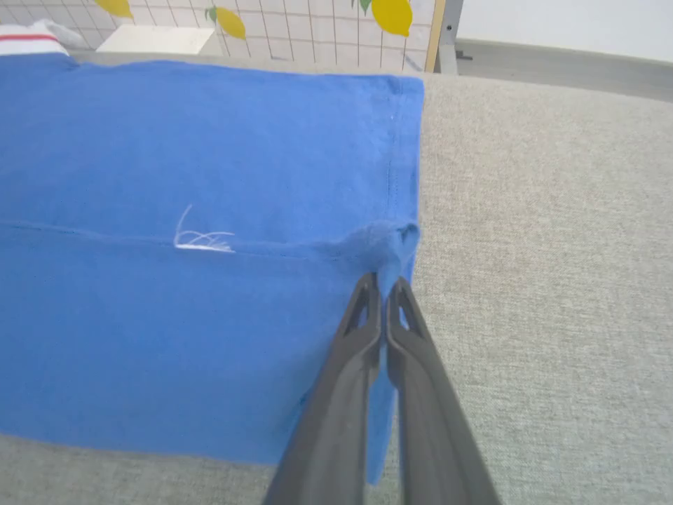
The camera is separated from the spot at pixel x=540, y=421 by 0.129 meters.
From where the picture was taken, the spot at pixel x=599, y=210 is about 0.177 meters away.
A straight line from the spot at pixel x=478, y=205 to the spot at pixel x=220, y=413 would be 0.156 meters long.
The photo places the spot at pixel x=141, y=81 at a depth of 0.230 meters.
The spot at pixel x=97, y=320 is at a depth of 0.148 meters.
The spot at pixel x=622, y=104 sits 0.237 meters from the camera.
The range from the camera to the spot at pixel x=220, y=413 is 0.132 meters.
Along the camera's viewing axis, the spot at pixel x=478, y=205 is 0.182 meters out.
